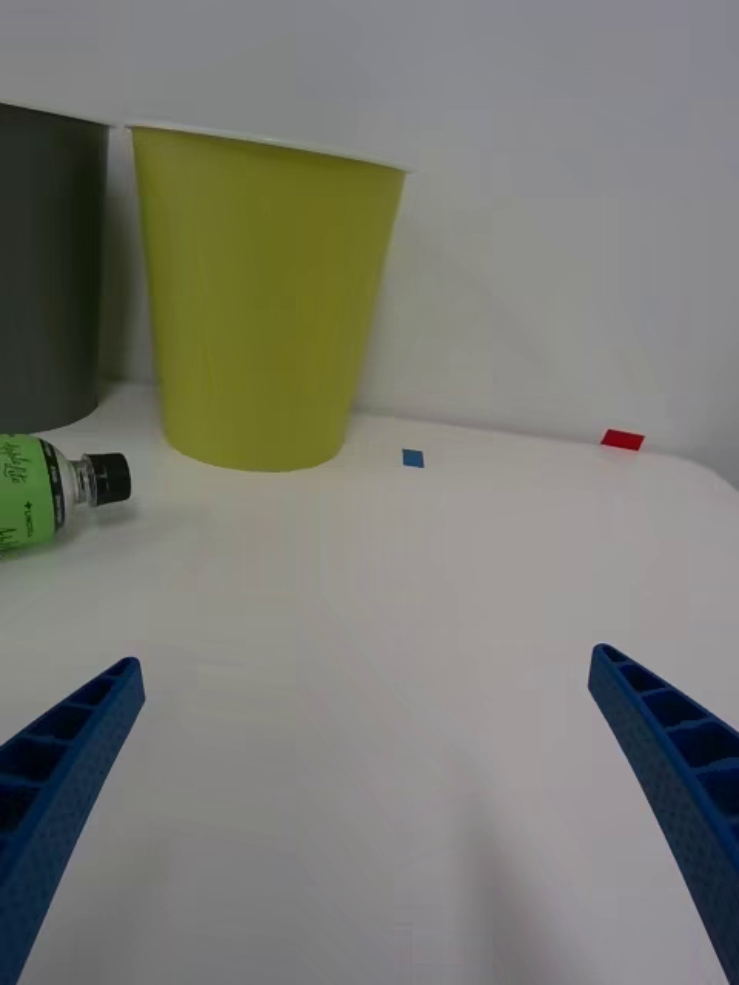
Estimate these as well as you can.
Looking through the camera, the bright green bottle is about 12.8 inches away.
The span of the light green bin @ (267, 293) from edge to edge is 6.6 inches.
